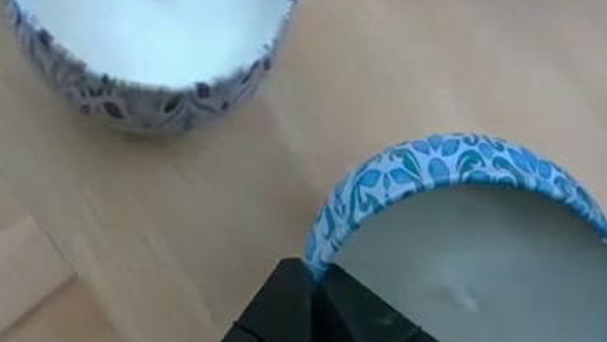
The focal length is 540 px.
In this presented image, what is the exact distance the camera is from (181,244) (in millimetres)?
127

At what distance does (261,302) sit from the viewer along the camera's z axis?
0.084m

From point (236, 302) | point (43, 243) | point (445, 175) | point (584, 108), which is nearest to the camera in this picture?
point (445, 175)

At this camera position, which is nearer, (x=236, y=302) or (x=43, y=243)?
(x=236, y=302)

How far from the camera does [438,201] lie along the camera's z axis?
0.360 ft

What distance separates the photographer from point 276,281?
0.094 meters

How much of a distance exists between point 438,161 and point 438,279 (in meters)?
0.031

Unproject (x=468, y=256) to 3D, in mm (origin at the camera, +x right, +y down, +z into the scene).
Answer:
(35, 18, 115)

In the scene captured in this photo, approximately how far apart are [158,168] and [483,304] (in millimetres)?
81

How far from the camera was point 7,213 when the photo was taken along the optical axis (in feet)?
0.808

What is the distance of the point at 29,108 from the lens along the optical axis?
124 millimetres

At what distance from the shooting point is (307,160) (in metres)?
0.142

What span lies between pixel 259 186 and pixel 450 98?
6.4 cm

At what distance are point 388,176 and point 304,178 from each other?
0.045m

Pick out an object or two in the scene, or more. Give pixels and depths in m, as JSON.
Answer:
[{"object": "white tin", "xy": [148, 0], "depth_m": 0.105}, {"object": "blue candle tin", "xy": [476, 261], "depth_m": 0.116}]

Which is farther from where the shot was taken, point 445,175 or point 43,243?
point 43,243

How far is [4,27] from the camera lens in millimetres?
126

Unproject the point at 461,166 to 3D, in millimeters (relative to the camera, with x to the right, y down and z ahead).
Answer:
(28, -1, 97)
